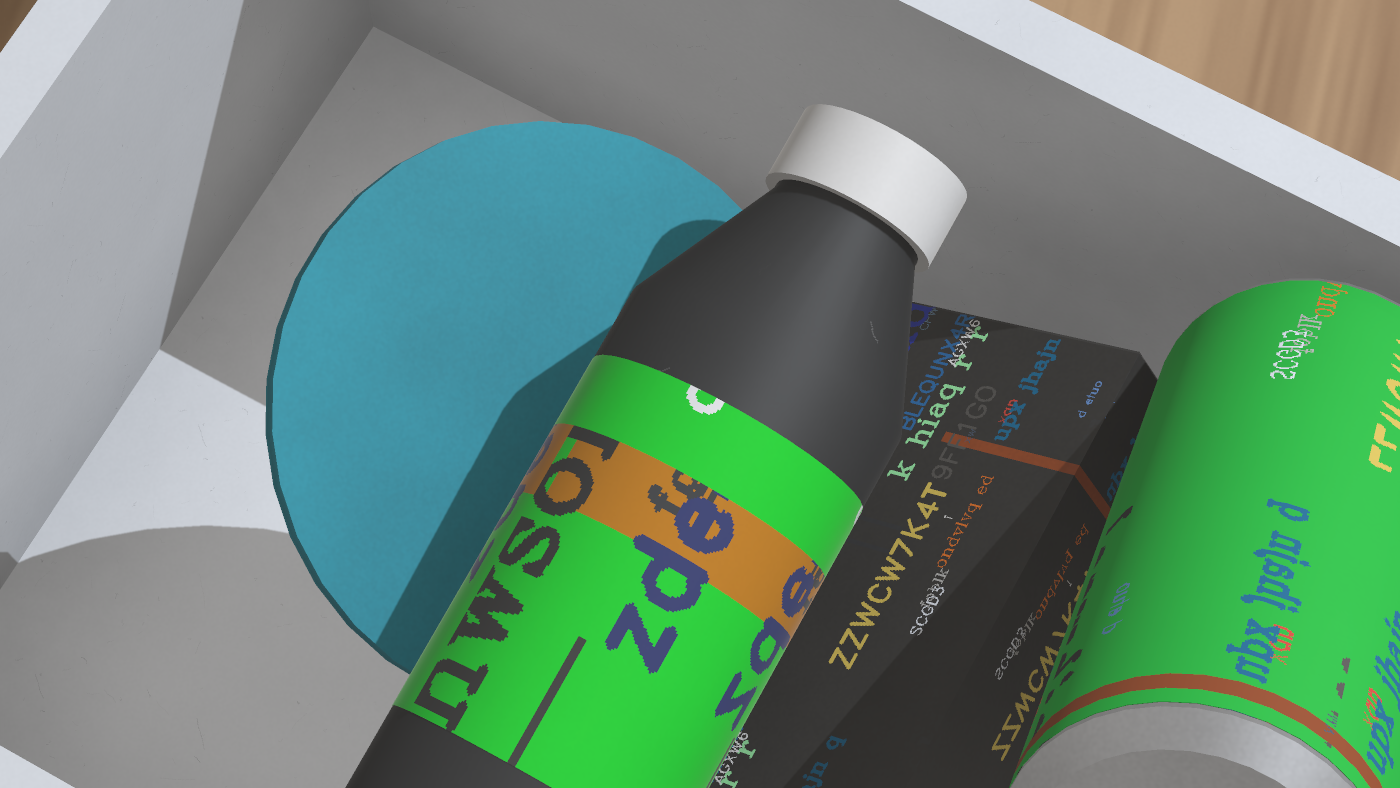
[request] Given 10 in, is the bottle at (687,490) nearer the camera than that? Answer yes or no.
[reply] no
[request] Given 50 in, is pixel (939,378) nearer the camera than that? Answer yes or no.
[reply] yes
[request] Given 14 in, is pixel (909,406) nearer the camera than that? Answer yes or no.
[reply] no
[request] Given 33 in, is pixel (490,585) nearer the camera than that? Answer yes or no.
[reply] yes
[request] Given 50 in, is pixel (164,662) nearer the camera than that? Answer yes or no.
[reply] yes
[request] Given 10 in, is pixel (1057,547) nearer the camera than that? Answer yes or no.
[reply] no
